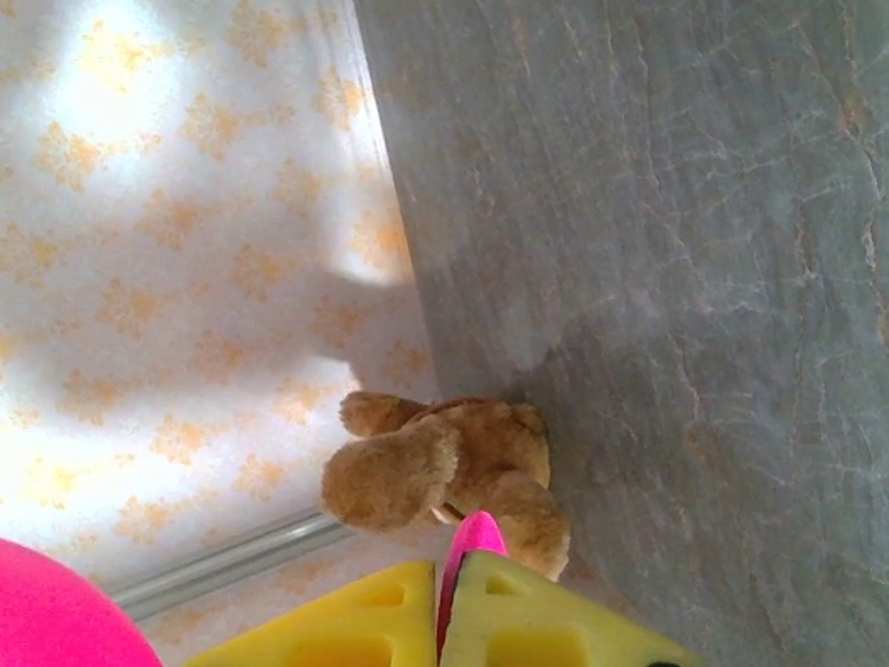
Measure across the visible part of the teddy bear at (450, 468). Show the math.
True span ~ 13.4 cm
Opposite edges: (351, 442), (552, 495)
Span in pixels = sqrt((552 - 351)**2 + (495 - 442)**2) = 208 px
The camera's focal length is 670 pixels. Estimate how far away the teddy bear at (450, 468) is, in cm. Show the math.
Depth = focal length * true span / span in pixels = 670 * 13.4 / 208 = 43.2 cm
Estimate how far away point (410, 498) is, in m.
0.420
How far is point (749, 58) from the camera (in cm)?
23.1
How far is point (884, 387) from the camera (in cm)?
22.2
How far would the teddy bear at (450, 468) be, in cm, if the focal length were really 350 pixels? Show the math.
Depth = focal length * true span / span in pixels = 350 * 13.4 / 208 = 22.5 cm
